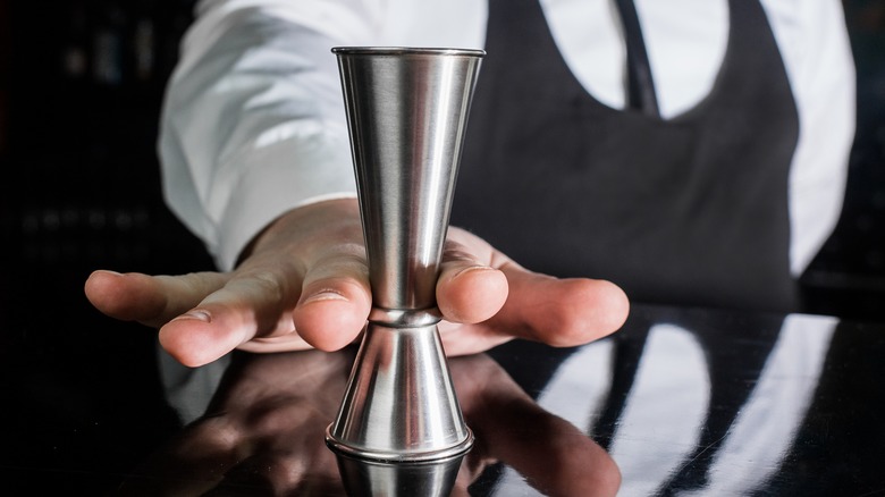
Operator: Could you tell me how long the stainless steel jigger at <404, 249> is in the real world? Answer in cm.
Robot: 11.2 cm.
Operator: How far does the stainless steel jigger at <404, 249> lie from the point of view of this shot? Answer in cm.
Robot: 41.4 cm.
